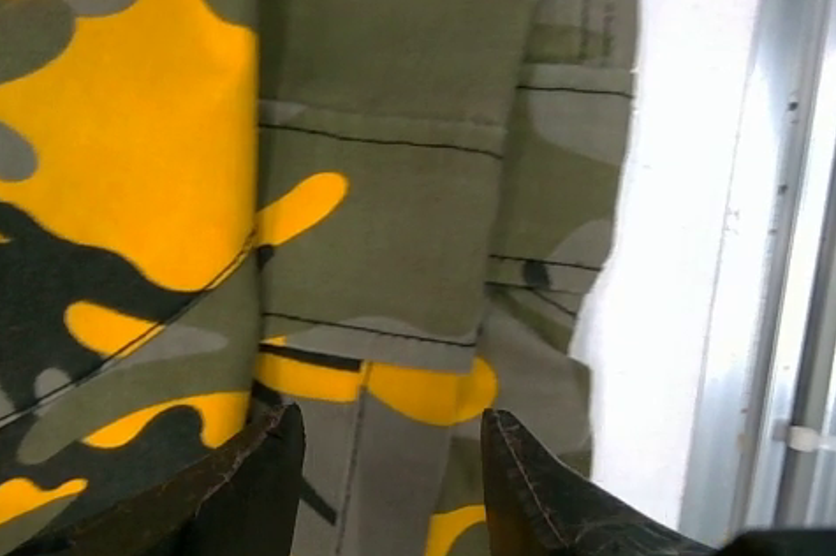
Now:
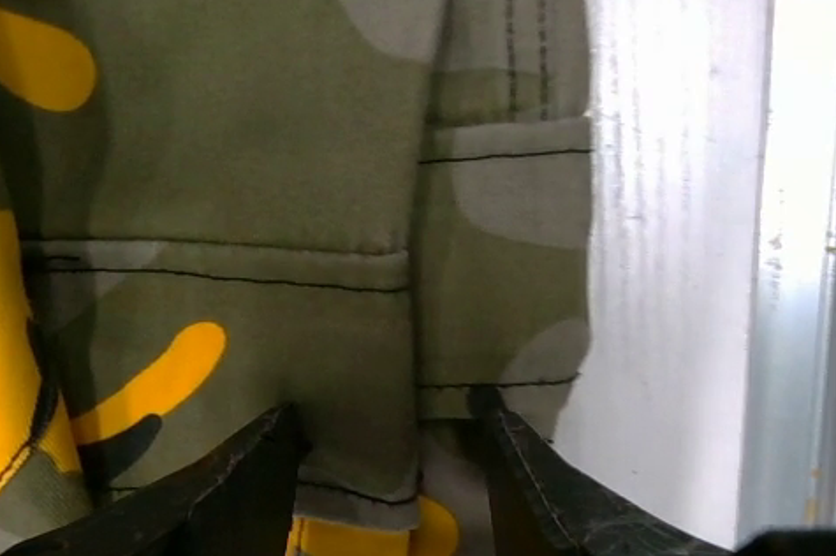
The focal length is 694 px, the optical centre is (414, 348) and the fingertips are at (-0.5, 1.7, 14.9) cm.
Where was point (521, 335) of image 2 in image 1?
[568, 225]
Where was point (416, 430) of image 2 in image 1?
[482, 284]
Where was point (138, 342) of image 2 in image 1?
[269, 182]
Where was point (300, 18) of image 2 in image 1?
out of view
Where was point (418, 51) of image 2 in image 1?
out of view
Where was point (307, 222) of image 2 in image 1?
[428, 99]
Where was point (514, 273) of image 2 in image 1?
[569, 176]
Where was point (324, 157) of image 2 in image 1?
[446, 57]
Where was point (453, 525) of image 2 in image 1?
[494, 383]
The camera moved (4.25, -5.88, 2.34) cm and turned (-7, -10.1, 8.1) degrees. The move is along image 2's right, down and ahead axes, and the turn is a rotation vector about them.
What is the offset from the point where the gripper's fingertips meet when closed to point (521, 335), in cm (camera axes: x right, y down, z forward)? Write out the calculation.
In image 1: (568, 225)
Lens distortion: small
Without the rotation = (568, 225) rotated by (7, 10.1, -8.1) degrees = (683, 94)
Shift in y = 94 - 335 = -241 px
Pixels from centre = 94 - 348 = -254 px
Depth = (focal length * move down - pixels from centre * move ahead) / shift = (694 * (-5.88) - (-254) * 2.34) / (-241) = (-4080.72 - (-594.36)) / (-241) = -3486.36 / (-241) = 14.5 cm
Right of the camera = (x - centre x) * depth / focal length = (521 - 414) * 14.5 / 694 = 2.2 cm
Down from the camera = (y - centre y) * depth / focal length = (335 - 348) * 14.5 / 694 = -0.3 cm
From the fingertips = (right, down, depth) - fingertips = (2.2, -0.3, 14.5) - (-0.5, 1.7, 14.9) = (2.7, -2.0, -0.4) cm
Between the fingers? maybe
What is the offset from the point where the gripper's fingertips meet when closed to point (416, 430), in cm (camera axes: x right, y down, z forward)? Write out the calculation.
In image 1: (482, 284)
Lens distortion: small
Without the rotation = (482, 284) rotated by (7, 10.1, -8.1) degrees = (595, 175)
Shift in y = 175 - 430 = -255 px
Pixels from centre = 175 - 348 = -173 px
Depth = (focal length * move down - pixels from centre * move ahead) / shift = (694 * (-5.88) - (-173) * 2.34) / (-255) = (-4080.72 - (-404.82)) / (-255) = -3675.9 / (-255) = 14.4 cm
Right of the camera = (x - centre x) * depth / focal length = (416 - 414) * 14.4 / 694 = 0.0 cm
Down from the camera = (y - centre y) * depth / focal length = (430 - 348) * 14.4 / 694 = 1.7 cm
From the fingertips = (right, down, depth) - fingertips = (0.0, 1.7, 14.4) - (-0.5, 1.7, 14.9) = (0.5, 0.0, -0.5) cm
Between the fingers? yes
